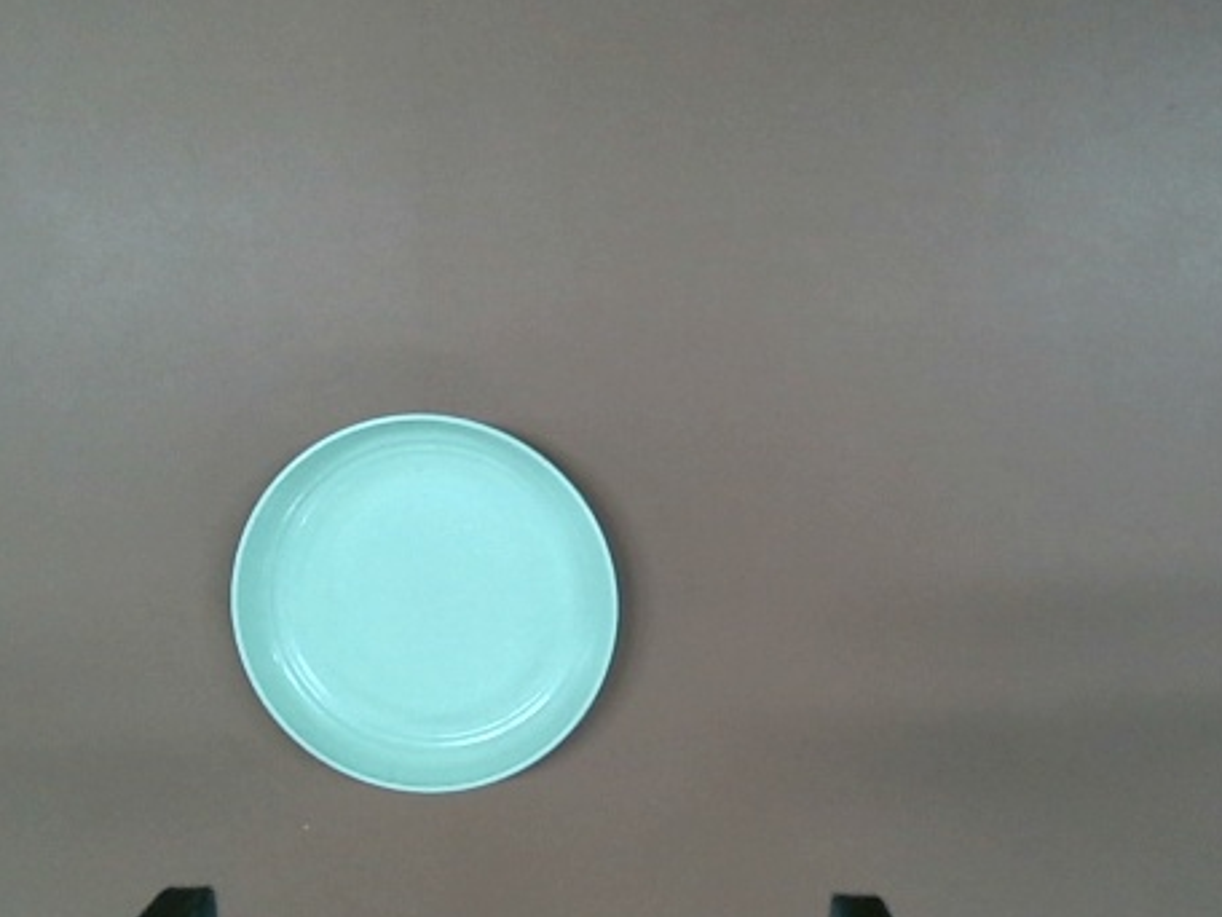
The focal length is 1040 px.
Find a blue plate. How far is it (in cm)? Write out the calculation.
Position in the image: (424, 588)
Edge pixels: (231, 603), (617, 603)
Span in the image = 617 - 231 = 386 px
Real span ≈ 19.9 cm
Distance from the camera = focal length * real span / span in the image = 1040 * 19.9 / 386 = 53.6 cm
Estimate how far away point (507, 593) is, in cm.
55.1
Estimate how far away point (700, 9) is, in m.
0.505
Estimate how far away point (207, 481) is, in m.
0.550
